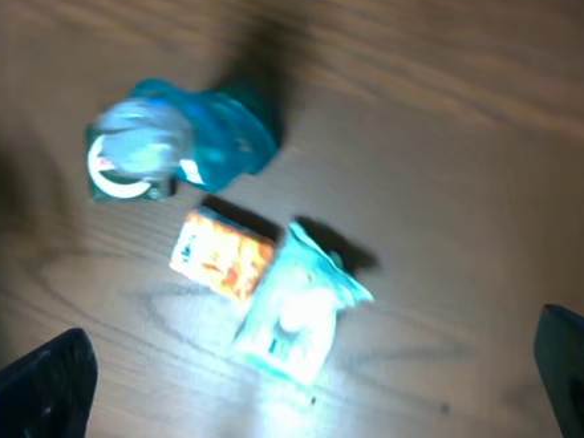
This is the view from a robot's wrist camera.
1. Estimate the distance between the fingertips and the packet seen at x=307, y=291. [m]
0.253
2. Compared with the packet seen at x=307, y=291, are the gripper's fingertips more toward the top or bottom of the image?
bottom
